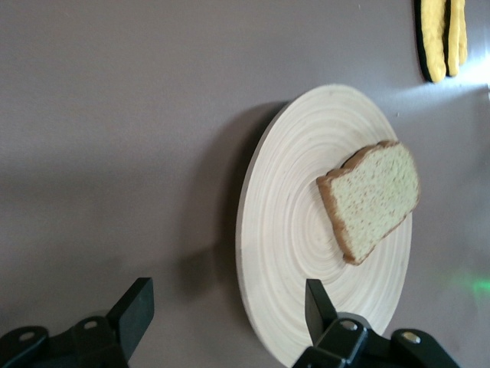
| the plate at 286,244 left or right of hand | Right |
| required lateral move for the bread at 370,195 | Right |
| fingertip approach distance the bread at 370,195 | 8 inches |
| forward gripper travel left to the plate at 286,244 | 5 inches |
